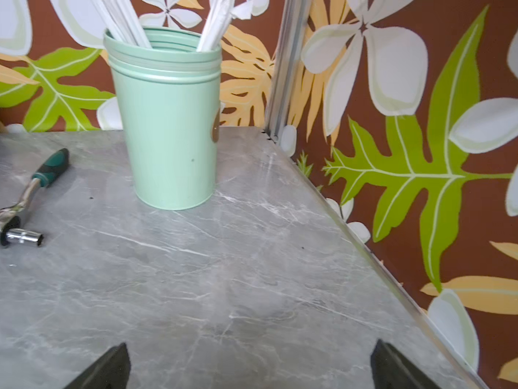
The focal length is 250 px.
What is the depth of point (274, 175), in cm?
38.3
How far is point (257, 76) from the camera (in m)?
0.48
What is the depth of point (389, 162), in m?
0.31
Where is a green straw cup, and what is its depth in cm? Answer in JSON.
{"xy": [166, 78], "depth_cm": 20.7}
